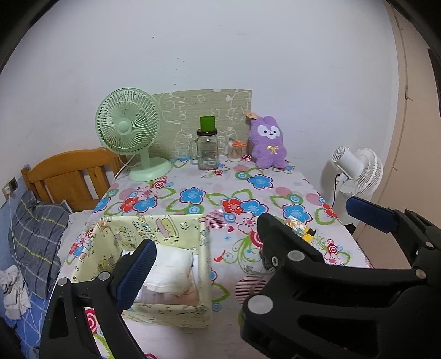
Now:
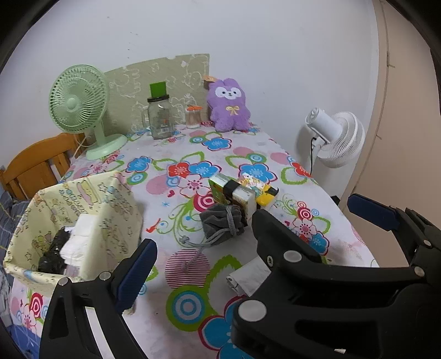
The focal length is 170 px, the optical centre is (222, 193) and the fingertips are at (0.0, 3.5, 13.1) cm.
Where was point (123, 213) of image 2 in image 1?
[207, 250]
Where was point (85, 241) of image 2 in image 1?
[172, 272]
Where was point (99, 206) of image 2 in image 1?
[176, 240]
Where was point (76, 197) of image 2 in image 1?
[151, 230]
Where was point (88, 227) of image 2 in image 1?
[170, 258]
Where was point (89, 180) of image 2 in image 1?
[171, 218]
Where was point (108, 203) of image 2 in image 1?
[205, 245]
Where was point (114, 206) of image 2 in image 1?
[206, 246]
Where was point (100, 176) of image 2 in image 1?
[185, 217]
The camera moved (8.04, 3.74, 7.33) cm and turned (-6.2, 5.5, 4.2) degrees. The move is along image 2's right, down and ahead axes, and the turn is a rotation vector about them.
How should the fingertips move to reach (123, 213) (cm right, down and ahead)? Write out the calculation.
In image 1: (207, 250)
Lens distortion: too large to triangulate
Depth ≈ 18.0 cm
Right of the camera ≈ -12.0 cm
Down from the camera ≈ 2.5 cm
Offset = (right, down, depth) − fingertips = (-12.0, 2.5, 18.0) − (0.0, 3.5, 13.1) = (-12.0, -1.0, 4.9) cm
Between the fingers? no
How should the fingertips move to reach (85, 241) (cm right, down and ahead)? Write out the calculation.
In image 1: (172, 272)
Lens distortion: too large to triangulate
Depth ≈ 15.8 cm
Right of the camera ≈ -17.5 cm
Down from the camera ≈ 6.2 cm
Offset = (right, down, depth) − fingertips = (-17.5, 6.2, 15.8) − (0.0, 3.5, 13.1) = (-17.5, 2.7, 2.7) cm
Between the fingers? no
